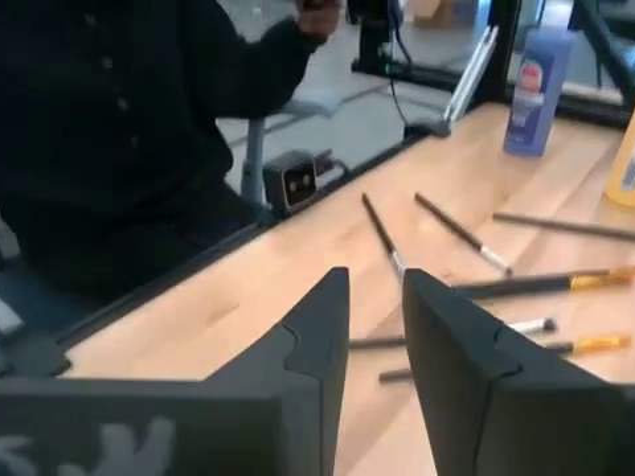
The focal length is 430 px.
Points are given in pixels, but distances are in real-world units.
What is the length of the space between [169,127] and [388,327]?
0.53 meters

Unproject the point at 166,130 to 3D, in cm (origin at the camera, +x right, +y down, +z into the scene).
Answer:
(-23.4, -16.7, 68.0)

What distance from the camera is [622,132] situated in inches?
21.93

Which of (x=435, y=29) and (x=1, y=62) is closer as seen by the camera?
(x=1, y=62)

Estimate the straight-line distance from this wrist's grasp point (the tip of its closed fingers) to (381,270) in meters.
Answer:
0.25

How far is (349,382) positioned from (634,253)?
0.912 feet

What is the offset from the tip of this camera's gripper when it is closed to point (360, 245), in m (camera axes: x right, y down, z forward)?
(0.022, -0.013, 0.272)

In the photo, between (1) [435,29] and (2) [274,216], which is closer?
(2) [274,216]

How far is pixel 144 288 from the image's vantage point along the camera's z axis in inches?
13.79

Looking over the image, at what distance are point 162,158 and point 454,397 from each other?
0.71 m

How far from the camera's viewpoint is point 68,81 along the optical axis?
552mm

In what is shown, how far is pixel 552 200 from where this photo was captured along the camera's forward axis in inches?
16.80

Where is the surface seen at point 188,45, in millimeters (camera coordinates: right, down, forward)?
(-193, -290, 656)

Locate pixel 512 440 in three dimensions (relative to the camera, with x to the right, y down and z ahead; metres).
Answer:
(0.025, 0.026, 0.053)

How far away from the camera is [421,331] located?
8.8 cm

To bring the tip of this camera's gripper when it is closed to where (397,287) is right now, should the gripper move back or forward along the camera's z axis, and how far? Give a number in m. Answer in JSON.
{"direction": "forward", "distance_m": 0.226}

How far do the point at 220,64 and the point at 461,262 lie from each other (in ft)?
1.70

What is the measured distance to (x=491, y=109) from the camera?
0.65 meters

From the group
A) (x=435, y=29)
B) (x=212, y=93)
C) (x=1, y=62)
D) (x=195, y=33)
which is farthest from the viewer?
(x=435, y=29)

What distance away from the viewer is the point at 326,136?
94.85 inches

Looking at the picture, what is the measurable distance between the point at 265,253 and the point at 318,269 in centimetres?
5.2

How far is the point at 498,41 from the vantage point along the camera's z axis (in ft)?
2.01

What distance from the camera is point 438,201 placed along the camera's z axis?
0.43 metres

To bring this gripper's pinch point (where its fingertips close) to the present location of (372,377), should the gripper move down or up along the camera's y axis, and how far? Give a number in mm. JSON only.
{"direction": "down", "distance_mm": 69}

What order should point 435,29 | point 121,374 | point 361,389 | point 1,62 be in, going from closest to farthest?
point 361,389 < point 121,374 < point 1,62 < point 435,29

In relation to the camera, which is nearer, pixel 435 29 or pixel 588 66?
pixel 588 66

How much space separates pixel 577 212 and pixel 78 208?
67.3 cm
